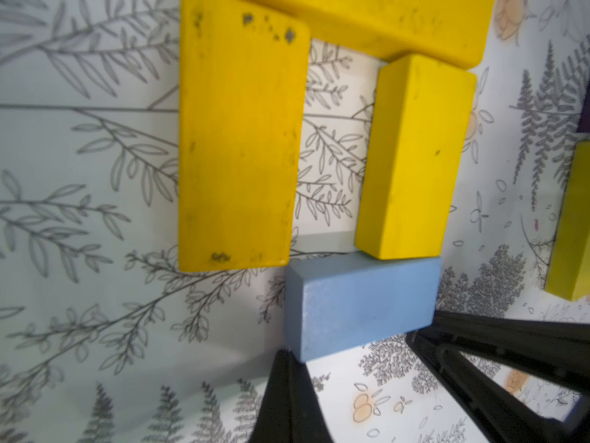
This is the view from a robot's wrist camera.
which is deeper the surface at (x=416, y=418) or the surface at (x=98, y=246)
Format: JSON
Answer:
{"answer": "surface at (x=416, y=418)"}
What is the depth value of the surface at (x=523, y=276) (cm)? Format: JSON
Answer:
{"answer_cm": 15.7}
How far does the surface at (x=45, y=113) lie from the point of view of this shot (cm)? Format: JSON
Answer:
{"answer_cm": 5.4}
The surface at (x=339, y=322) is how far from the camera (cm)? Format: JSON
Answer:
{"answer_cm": 8.2}
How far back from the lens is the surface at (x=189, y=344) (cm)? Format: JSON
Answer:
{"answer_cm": 8.0}
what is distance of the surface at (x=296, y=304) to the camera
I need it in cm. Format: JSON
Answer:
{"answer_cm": 7.9}
